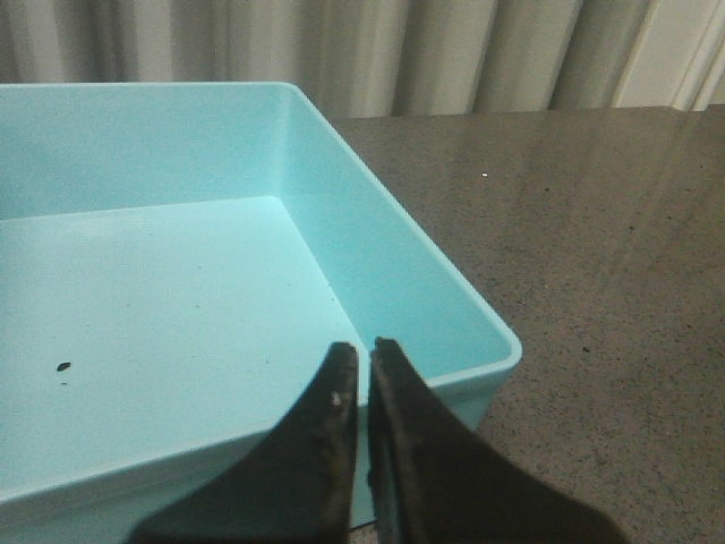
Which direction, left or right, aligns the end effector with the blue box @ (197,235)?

Left, as far as I can tell.

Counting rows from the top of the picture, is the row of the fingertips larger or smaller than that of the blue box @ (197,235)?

The row number is larger for the fingertips.

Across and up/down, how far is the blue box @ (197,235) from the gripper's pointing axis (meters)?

You'd move 0.118 m to the left and 0.063 m down.

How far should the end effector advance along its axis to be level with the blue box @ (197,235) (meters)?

About 0.295 m.

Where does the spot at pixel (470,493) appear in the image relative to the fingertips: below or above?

In the image, the spot at pixel (470,493) is below the fingertips.

